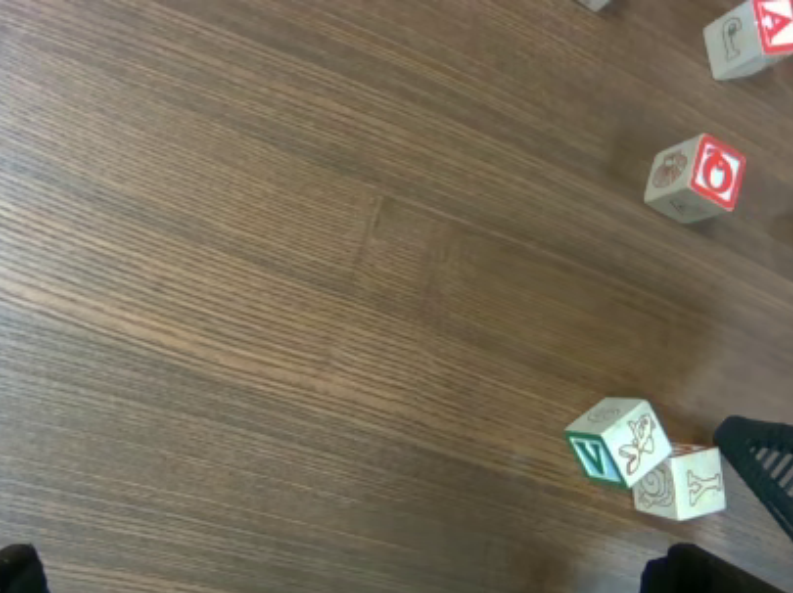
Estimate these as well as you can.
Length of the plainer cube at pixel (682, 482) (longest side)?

0.043 metres.

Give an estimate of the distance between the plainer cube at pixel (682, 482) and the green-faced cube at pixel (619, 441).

0.040 metres

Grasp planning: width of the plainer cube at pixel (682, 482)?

Close to 0.031 metres.

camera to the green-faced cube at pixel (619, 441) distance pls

The depth is 0.284 metres.

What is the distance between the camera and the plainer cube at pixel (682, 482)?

It's 0.293 metres away.

